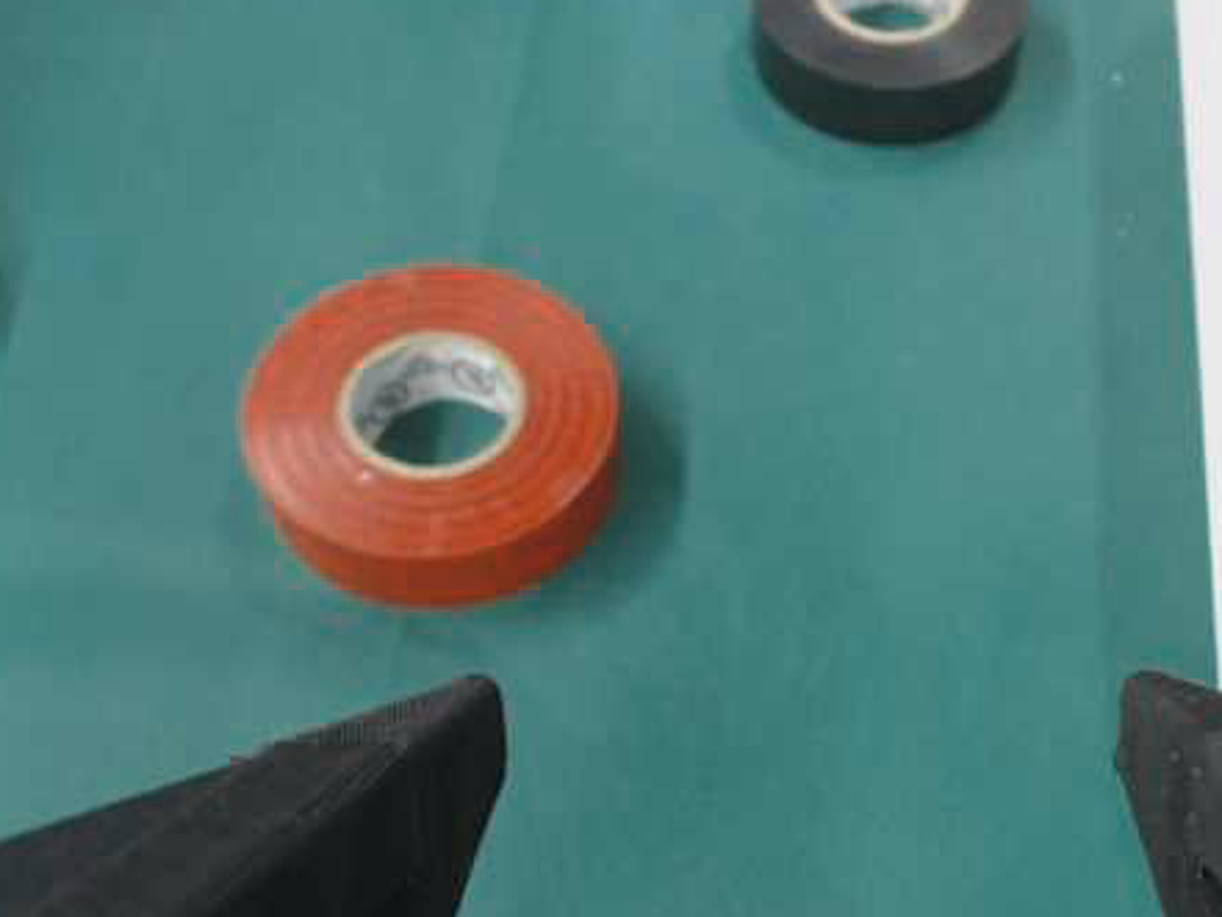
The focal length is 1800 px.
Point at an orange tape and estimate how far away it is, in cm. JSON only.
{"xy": [458, 536], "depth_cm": 33.8}
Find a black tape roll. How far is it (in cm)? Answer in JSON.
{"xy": [915, 81], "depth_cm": 40.5}
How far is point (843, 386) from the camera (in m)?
0.383
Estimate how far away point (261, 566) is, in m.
0.352
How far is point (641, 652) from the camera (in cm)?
34.8
